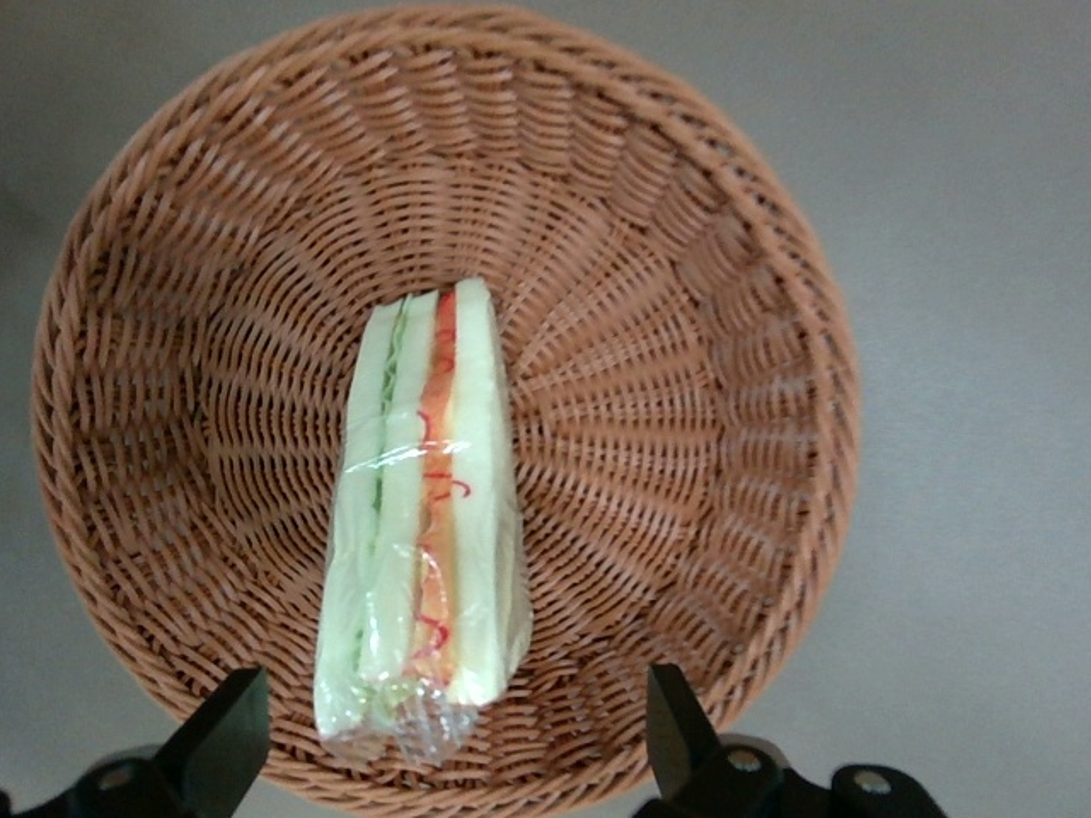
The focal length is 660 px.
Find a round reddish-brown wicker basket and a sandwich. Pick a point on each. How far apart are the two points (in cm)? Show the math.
Round reddish-brown wicker basket: pixel (718, 339), depth ≈ 25.8 cm
Sandwich: pixel (427, 527), depth ≈ 18.6 cm
Difference in the image plane ≈ 11.7 cm
Depth difference = 25.8 - 18.6 = 7.2 cm
Total distance = √(difference in the image plane² + depth difference²) = √(11.7² + 7.2²) = 13.7 cm
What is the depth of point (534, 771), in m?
0.25
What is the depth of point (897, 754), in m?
0.30
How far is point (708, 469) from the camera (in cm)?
27.0
